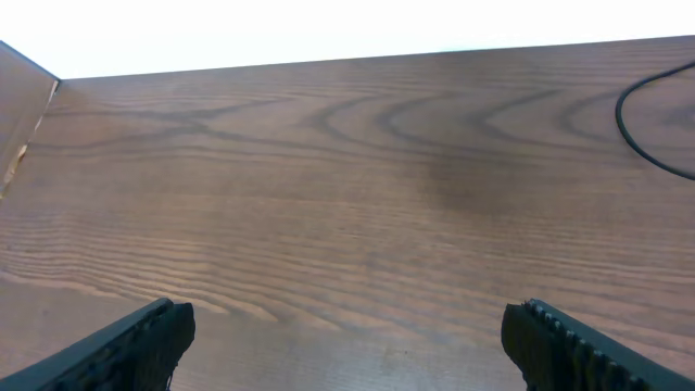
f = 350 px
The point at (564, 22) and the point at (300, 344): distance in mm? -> 459 millimeters
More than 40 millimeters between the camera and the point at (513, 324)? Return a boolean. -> true
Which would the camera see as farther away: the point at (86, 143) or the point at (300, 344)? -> the point at (86, 143)
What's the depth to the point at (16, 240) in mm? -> 524 millimeters
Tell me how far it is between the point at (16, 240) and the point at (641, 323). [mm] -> 789 millimeters
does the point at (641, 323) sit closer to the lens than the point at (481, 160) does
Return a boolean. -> true
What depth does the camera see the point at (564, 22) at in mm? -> 391 millimeters
